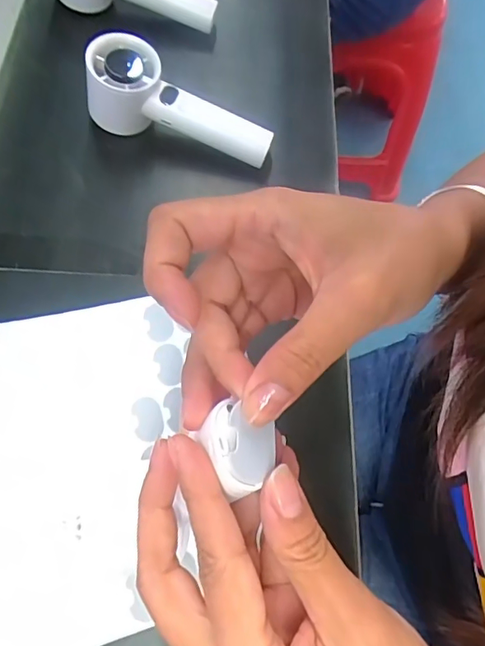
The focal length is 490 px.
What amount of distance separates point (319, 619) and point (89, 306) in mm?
253

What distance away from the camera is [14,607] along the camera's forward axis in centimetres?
28.8

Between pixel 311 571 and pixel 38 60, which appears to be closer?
pixel 311 571

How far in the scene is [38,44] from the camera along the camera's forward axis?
17.39 inches

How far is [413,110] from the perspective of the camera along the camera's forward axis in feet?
3.901

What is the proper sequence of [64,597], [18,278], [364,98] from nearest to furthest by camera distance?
[64,597], [18,278], [364,98]

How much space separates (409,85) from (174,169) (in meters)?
0.879

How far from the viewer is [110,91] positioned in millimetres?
366

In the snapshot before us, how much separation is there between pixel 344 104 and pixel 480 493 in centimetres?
141.0

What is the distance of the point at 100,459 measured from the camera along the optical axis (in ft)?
1.069

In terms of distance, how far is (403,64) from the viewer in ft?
3.263

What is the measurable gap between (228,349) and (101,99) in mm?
291

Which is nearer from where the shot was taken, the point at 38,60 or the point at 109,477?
the point at 109,477

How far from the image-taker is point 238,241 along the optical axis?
6.95 inches

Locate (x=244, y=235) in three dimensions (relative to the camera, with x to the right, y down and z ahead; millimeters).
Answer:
(1, -31, 174)

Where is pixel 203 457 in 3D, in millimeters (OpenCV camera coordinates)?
(-14, 47, 175)

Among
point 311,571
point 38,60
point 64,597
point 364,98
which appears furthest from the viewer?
point 364,98

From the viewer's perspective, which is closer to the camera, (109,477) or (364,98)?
(109,477)

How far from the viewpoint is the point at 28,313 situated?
13.54 inches

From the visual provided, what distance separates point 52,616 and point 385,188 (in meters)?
1.250

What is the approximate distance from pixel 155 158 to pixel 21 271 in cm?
14.8

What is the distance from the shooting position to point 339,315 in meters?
0.165

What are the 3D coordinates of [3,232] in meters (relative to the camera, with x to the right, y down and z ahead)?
(-0.183, -0.069, 0.367)
